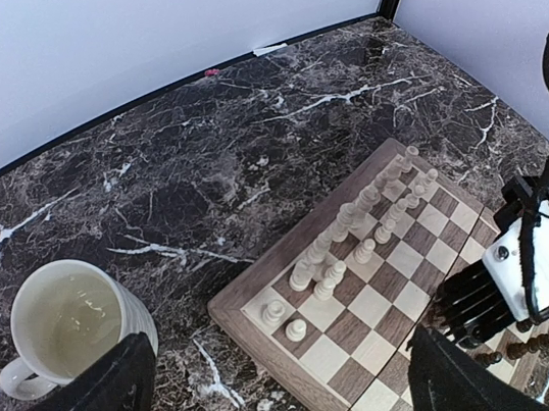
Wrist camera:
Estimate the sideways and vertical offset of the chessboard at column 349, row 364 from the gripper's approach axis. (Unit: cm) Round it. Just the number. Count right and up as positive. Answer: (6, -16)
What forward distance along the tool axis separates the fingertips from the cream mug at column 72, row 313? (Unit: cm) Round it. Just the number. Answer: 11
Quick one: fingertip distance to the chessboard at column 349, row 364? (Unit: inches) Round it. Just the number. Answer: 8
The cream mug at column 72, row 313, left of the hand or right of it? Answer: left
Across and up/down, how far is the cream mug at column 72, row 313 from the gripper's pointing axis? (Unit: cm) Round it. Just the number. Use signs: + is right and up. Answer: (-18, -13)
